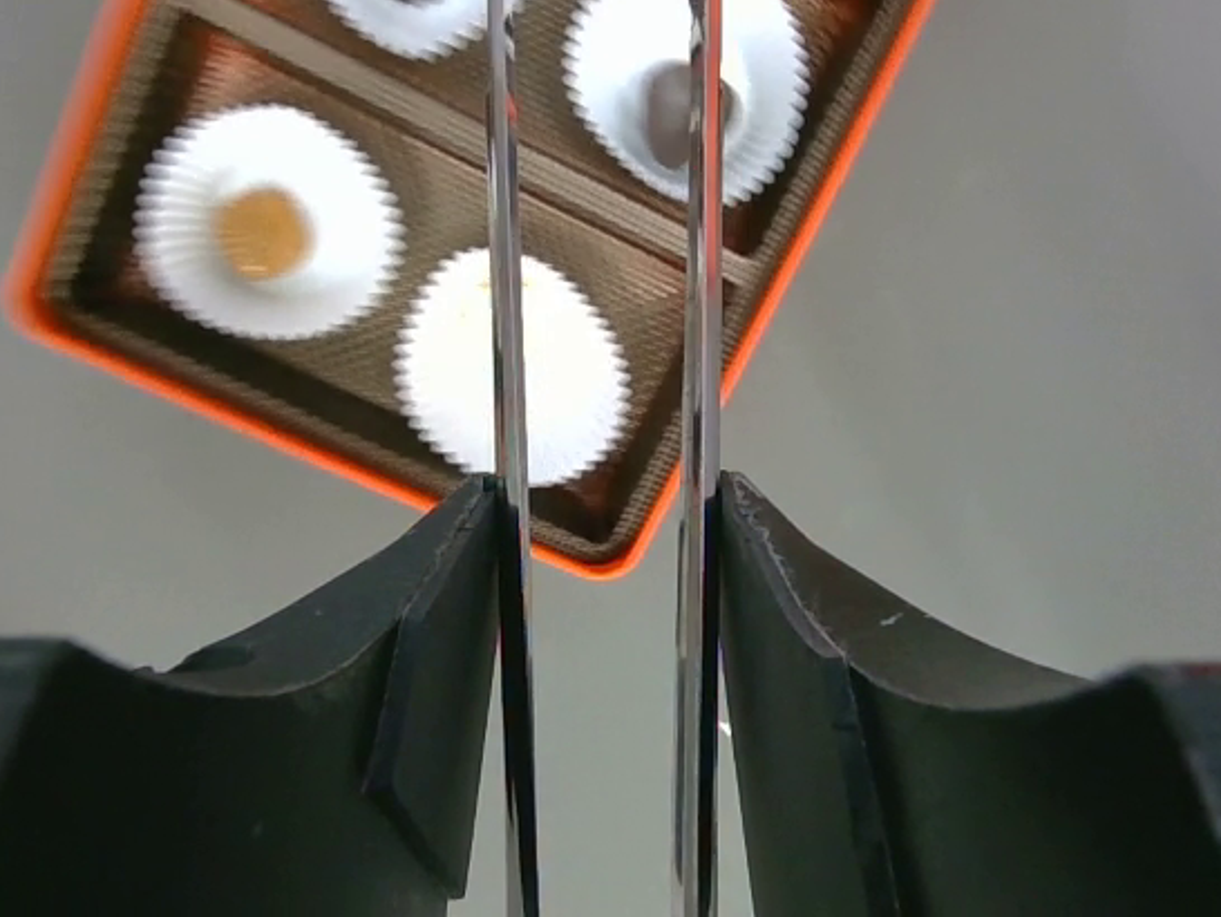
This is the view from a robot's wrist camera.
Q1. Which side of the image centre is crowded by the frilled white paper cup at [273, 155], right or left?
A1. left

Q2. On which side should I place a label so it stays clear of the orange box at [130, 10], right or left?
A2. right

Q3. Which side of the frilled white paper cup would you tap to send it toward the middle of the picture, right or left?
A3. left

